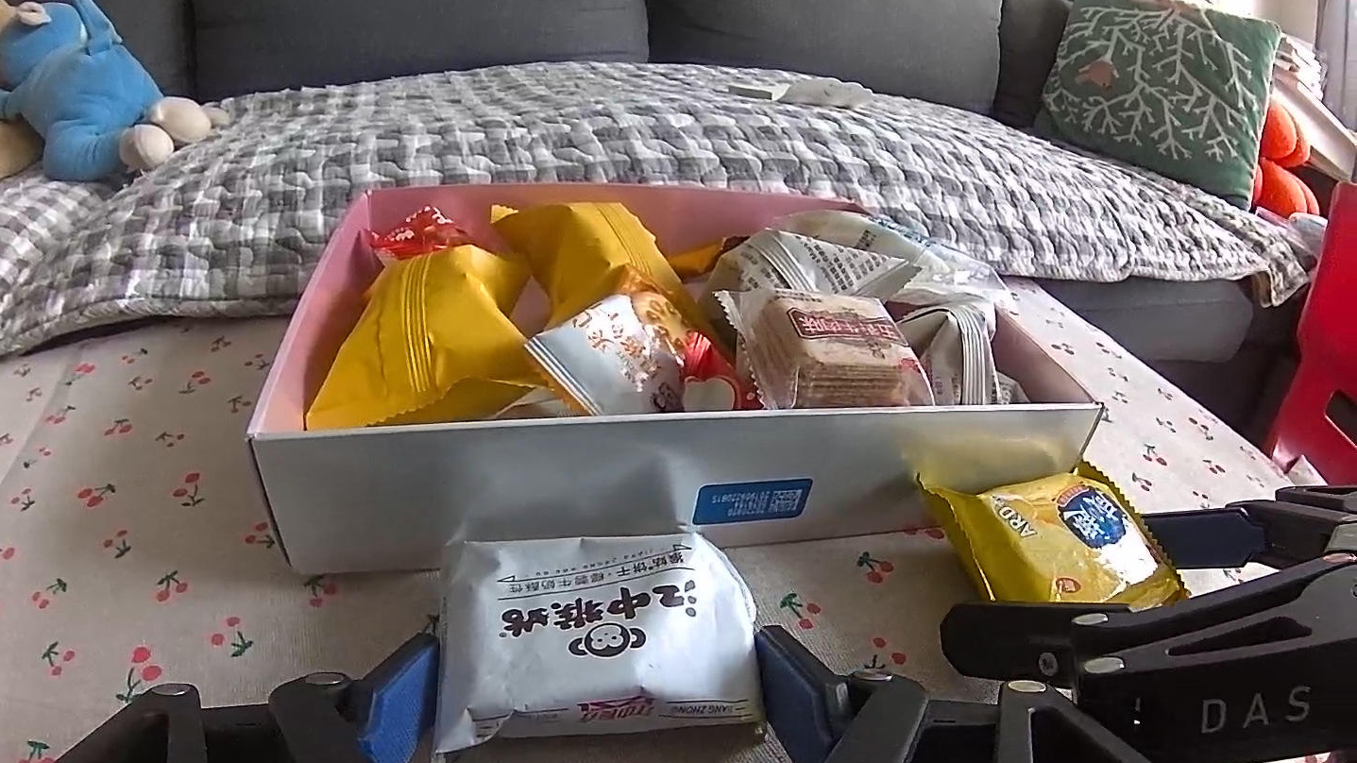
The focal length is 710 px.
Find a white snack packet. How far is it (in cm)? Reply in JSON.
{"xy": [562, 633], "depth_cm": 13.5}
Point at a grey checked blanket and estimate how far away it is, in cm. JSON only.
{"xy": [22, 262], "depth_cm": 33.3}
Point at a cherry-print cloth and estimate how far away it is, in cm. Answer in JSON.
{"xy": [59, 539], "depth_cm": 19.0}
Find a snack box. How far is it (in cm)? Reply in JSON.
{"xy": [367, 497], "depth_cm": 16.7}
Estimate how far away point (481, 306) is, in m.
0.203
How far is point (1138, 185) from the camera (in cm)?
52.9
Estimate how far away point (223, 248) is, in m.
0.310
